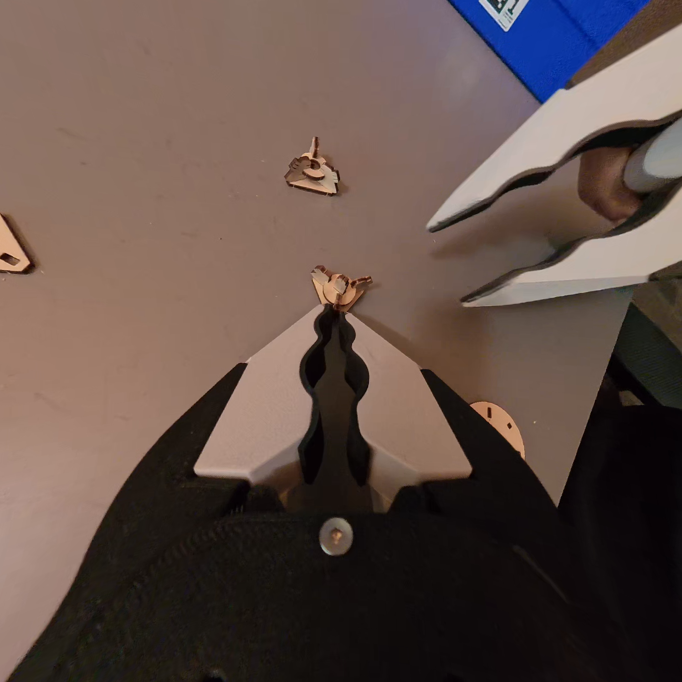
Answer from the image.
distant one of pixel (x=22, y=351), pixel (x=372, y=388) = pixel (x=22, y=351)
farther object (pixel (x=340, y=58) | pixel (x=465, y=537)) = pixel (x=340, y=58)
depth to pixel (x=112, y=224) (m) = 0.135
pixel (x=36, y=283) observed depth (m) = 0.119
